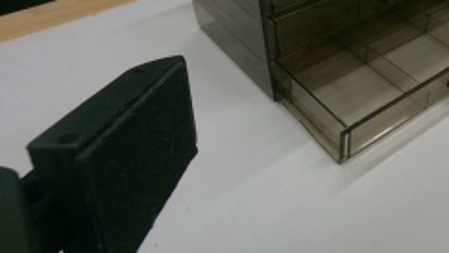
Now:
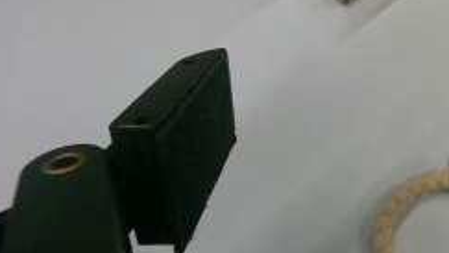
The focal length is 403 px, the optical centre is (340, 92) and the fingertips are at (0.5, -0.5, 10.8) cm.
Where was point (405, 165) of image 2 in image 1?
out of view
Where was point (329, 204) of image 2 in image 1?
out of view
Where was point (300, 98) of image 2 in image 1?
[295, 242]
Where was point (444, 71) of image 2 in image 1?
[420, 224]
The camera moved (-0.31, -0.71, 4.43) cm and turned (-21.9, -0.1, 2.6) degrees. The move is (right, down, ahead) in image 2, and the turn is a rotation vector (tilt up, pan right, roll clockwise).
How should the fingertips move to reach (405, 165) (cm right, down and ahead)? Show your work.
Match in image 1: out of view, so can't triangulate
Depth by eye ≈ 17.3 cm
Right of the camera = (x − centre x) × depth ÷ focal length = (405 − 340) × 17.3 ÷ 403 = 2.8 cm
Down from the camera = (y − centre y) × depth ÷ focal length = (165 − 92) × 17.3 ÷ 403 = 3.1 cm
From the fingertips = (right, down, depth) − fingertips = (2.8, 3.1, 17.3) − (0.5, -0.5, 10.8) = (2.3, 3.6, 6.5) cm
Between the fingers? no
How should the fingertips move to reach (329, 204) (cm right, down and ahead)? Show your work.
Match in image 1: out of view, so can't triangulate
Depth by eye ≈ 16.7 cm
Right of the camera = (x − centre x) × depth ÷ focal length = (329 − 340) × 16.7 ÷ 403 = -0.5 cm
Down from the camera = (y − centre y) × depth ÷ focal length = (204 − 92) × 16.7 ÷ 403 = 4.6 cm
From the fingertips = (right, down, depth) − fingertips = (-0.5, 4.6, 16.7) − (0.5, -0.5, 10.8) = (-1.0, 5.1, 5.9) cm
Between the fingers? no
